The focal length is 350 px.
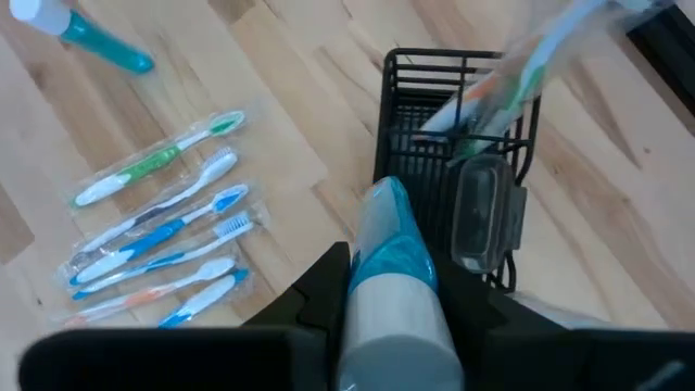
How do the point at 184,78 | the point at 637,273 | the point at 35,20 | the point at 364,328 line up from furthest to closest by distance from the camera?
the point at 184,78 → the point at 637,273 → the point at 35,20 → the point at 364,328

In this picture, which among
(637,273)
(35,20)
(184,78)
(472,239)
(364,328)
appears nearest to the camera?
(364,328)

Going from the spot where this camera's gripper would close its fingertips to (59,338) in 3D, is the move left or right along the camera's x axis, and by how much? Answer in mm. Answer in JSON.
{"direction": "left", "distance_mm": 39}

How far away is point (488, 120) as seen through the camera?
18.4 cm

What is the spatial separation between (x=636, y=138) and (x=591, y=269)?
9.8cm

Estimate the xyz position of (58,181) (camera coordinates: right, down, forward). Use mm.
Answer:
(-268, -14, 324)

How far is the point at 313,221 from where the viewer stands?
0.285 m

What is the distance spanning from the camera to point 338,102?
0.280 m

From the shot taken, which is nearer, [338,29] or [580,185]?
[580,185]

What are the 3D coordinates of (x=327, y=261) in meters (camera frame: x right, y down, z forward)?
(-0.005, 0.016, 0.090)

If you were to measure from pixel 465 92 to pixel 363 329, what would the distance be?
0.156 metres

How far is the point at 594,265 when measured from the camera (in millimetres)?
253

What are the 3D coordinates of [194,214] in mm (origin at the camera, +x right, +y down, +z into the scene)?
(-130, 15, 300)

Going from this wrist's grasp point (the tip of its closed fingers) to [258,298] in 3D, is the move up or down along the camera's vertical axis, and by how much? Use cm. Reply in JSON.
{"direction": "down", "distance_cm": 6.6}

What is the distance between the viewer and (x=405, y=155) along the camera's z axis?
0.256 m

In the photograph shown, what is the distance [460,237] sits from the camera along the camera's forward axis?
18.2 centimetres

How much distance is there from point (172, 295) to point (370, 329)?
11.79 inches

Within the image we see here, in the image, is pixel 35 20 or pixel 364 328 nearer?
pixel 364 328

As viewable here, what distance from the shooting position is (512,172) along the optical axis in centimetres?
17.4

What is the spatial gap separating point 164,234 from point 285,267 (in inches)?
4.28

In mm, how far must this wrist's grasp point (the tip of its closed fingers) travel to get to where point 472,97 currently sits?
113

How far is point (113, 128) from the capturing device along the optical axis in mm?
313

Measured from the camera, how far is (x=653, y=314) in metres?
0.247

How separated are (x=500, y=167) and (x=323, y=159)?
0.146 meters

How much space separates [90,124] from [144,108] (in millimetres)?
57

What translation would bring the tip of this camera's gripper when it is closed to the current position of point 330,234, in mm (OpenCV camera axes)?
(-24, 11, 174)

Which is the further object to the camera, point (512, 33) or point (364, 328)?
point (512, 33)
